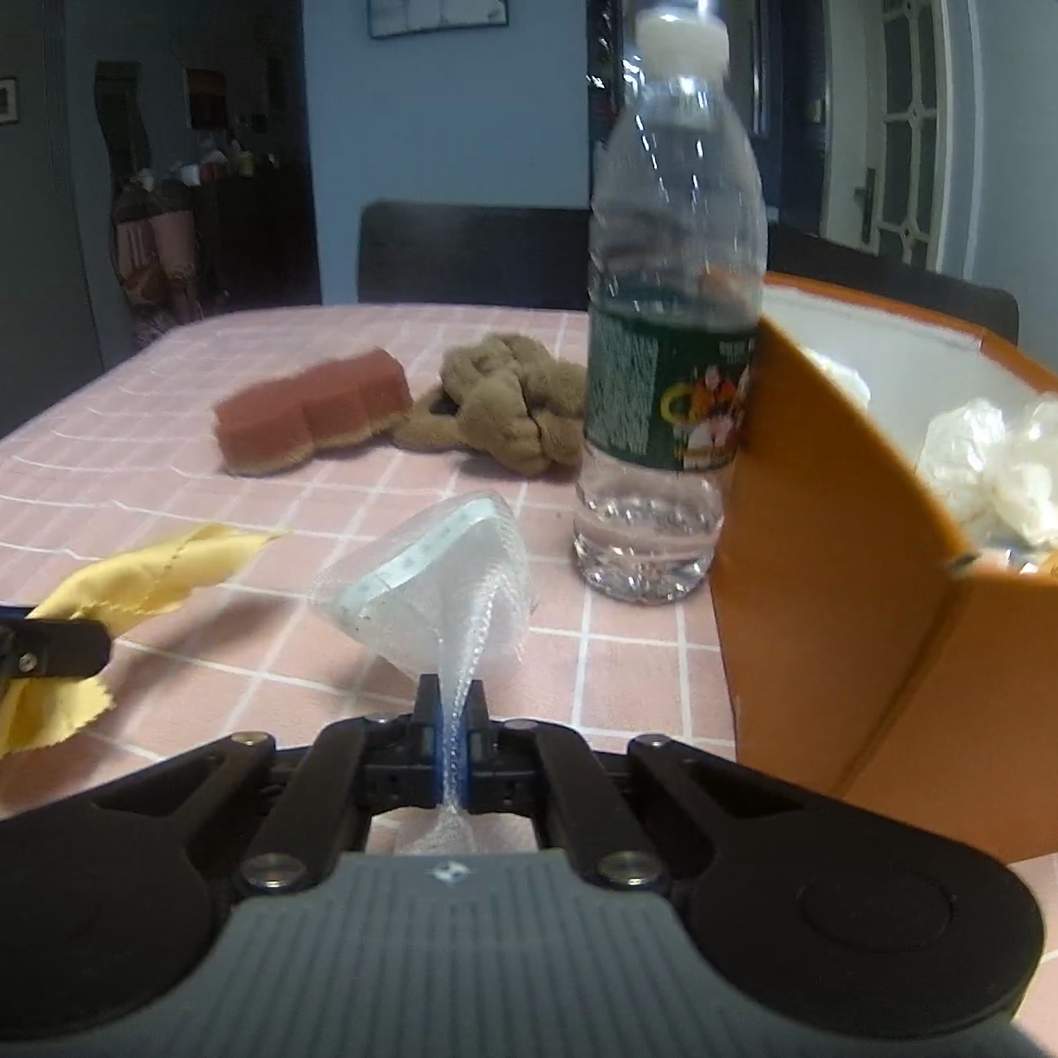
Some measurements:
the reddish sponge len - 11.6 cm
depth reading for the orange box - 8.8 cm
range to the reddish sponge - 33.2 cm
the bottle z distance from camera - 16.3 cm
